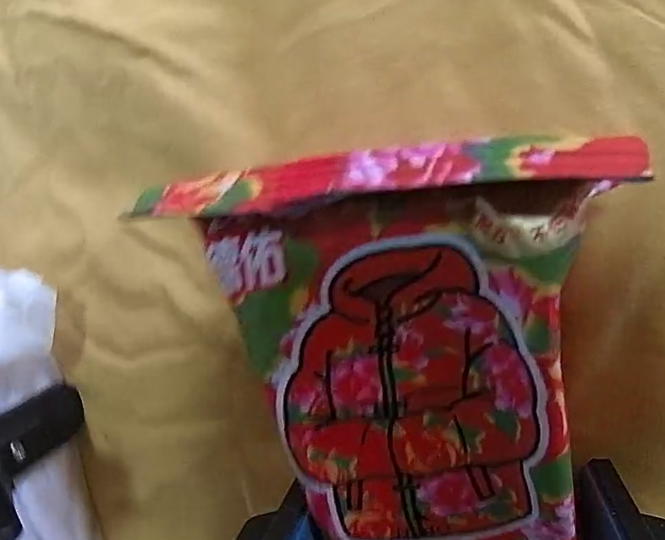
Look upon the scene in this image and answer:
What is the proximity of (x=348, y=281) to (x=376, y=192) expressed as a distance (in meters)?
0.016

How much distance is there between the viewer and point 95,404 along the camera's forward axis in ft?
0.509

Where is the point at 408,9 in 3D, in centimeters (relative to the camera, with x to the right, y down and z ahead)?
(1.5, -6.5, 11.9)

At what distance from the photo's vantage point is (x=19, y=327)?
0.504 feet

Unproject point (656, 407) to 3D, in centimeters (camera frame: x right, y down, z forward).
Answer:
(7.5, 3.1, 10.2)

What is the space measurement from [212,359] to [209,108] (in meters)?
0.068

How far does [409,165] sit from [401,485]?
6.1cm

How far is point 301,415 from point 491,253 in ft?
0.154

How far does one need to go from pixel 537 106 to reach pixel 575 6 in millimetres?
29

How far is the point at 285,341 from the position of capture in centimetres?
9.5

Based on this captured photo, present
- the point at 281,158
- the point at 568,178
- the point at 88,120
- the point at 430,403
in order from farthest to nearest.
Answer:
the point at 88,120 → the point at 281,158 → the point at 430,403 → the point at 568,178

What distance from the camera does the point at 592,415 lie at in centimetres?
10.8

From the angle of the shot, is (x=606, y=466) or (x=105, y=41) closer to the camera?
(x=606, y=466)

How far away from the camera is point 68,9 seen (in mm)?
155

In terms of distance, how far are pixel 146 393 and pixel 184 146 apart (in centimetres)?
7.1

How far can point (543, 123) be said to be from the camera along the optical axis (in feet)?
0.359

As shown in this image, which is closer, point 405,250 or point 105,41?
point 405,250

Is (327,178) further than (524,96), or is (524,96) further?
(524,96)

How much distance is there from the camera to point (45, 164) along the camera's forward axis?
0.514 feet

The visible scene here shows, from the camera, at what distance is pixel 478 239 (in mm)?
81

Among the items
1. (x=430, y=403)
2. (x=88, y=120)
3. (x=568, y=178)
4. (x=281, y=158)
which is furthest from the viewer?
(x=88, y=120)

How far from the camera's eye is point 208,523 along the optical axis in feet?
0.466

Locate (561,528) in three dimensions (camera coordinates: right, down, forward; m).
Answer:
(0.046, 0.053, 0.090)
